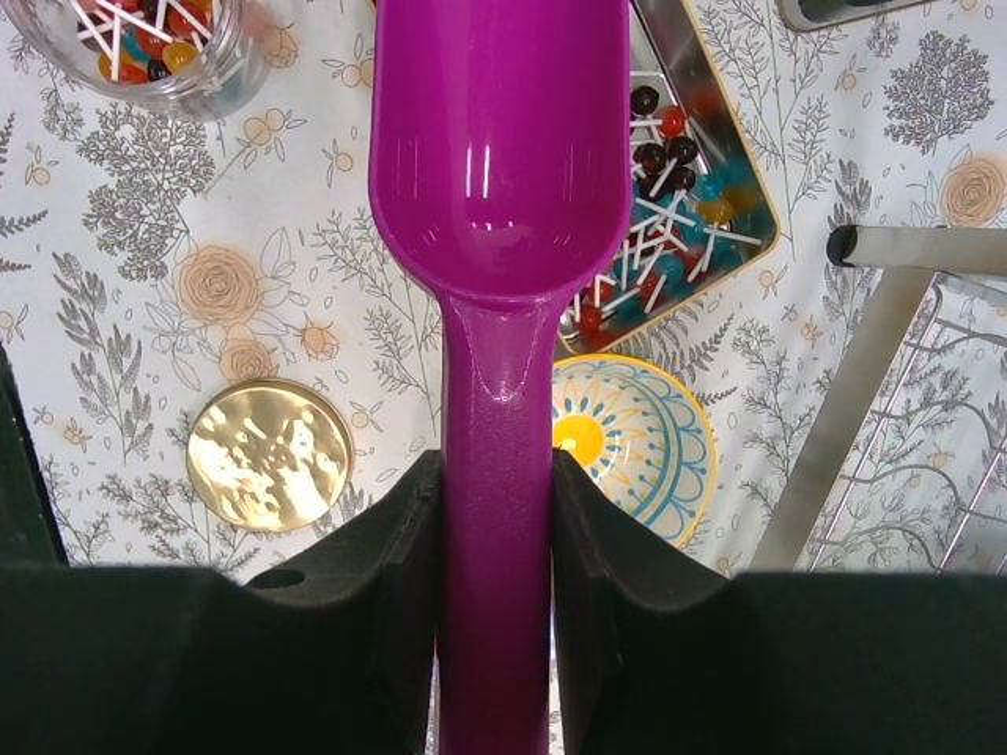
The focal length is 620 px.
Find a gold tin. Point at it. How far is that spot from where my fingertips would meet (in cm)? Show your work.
Where the fingertips would meet: pixel (498, 464), depth ≈ 14.9 cm
Gold tin: pixel (271, 447), depth ≈ 32.1 cm
Ahead = object depth − fingertip depth = 32.1 − 14.9 = 17.2 cm
Right of the fingertips ≈ -12.0 cm
Down from the fingertips ≈ 1.4 cm
Distance = √(ahead² + right² + down²) = √(17.2² + (-12.0)² + 1.4²) = 21.0 cm
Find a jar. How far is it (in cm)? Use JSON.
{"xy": [225, 74], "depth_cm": 26.4}
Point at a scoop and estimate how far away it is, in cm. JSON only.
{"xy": [501, 137], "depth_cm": 15.9}
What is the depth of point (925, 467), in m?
0.385
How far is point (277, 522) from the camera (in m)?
0.331
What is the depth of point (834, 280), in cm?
34.6
